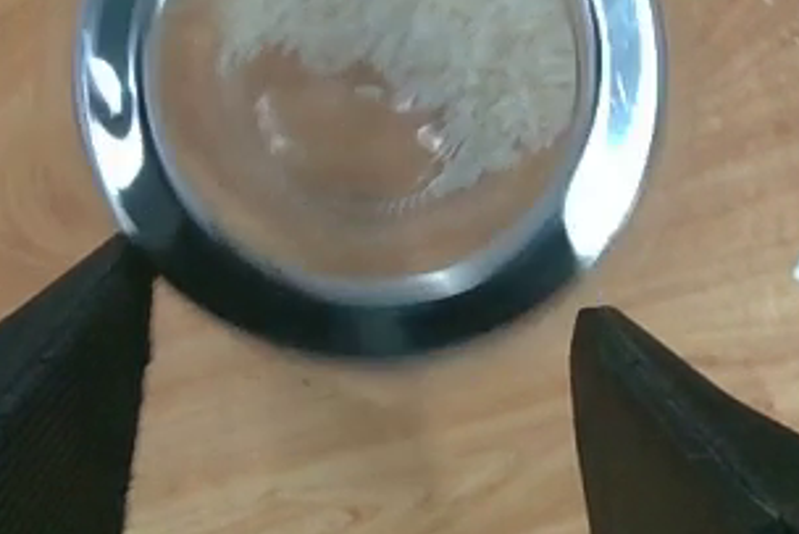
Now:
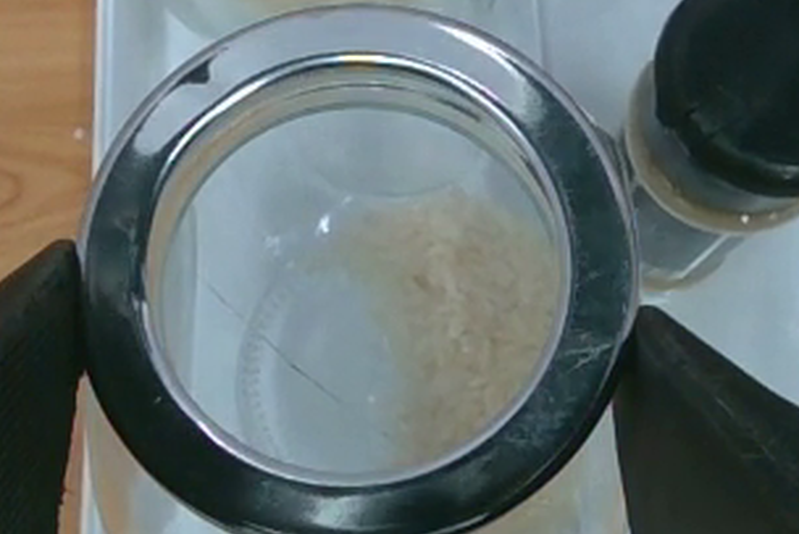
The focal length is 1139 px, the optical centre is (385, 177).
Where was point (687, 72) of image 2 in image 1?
out of view
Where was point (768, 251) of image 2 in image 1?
out of view
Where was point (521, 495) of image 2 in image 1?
moved
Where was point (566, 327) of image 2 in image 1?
moved
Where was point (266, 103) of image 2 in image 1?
moved
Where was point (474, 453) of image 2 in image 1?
moved
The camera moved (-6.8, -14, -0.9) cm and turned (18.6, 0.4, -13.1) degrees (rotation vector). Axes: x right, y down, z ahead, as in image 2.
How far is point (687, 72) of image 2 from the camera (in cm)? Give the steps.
Match in image 1: out of view, so can't triangulate
Estimated depth ≈ 18.8 cm
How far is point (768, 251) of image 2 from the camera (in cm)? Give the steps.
Match in image 1: out of view, so can't triangulate
Estimated depth ≈ 28.7 cm
